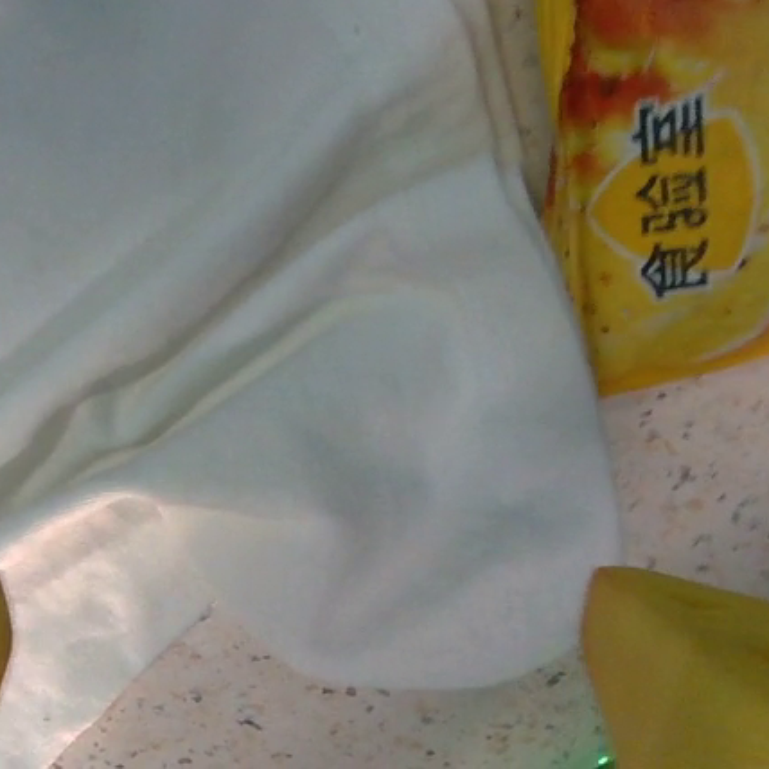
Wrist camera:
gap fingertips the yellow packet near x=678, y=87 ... 96 mm.
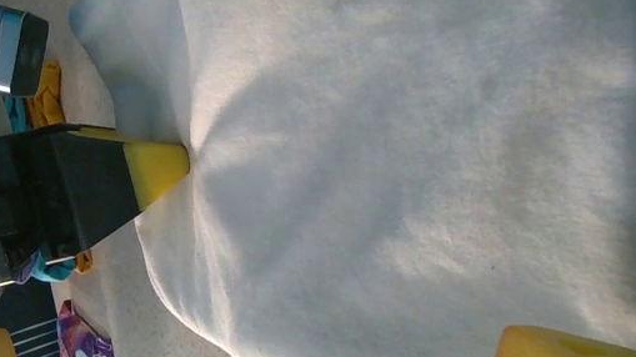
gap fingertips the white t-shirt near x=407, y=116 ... 96 mm.
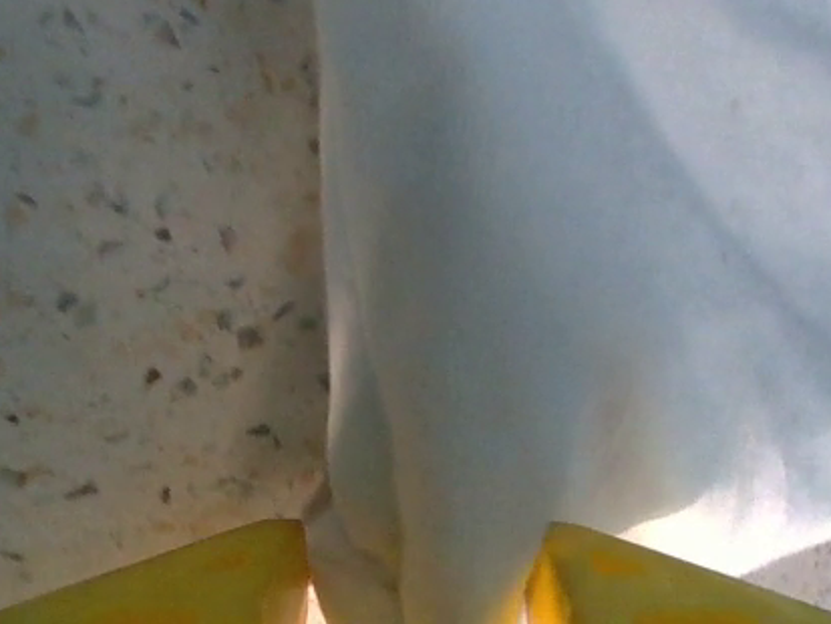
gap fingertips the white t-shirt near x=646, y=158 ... 65 mm.
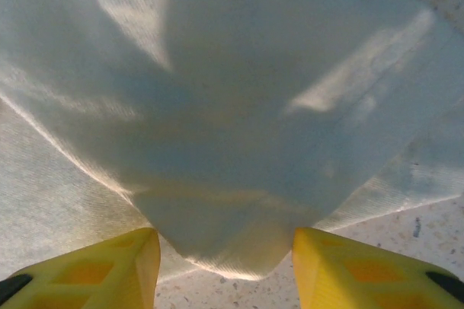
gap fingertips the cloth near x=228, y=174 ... 21 mm.
